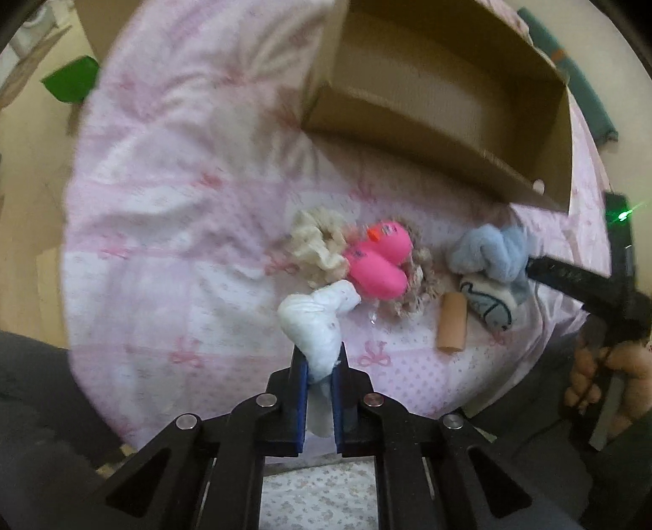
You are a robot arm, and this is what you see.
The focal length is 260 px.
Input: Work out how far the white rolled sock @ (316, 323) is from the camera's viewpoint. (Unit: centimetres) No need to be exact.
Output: 10cm
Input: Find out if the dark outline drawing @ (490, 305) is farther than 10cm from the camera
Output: Yes
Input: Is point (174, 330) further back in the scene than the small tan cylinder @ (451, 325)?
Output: No
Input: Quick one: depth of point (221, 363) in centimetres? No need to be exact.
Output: 15cm
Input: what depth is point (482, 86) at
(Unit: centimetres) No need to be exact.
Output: 24cm
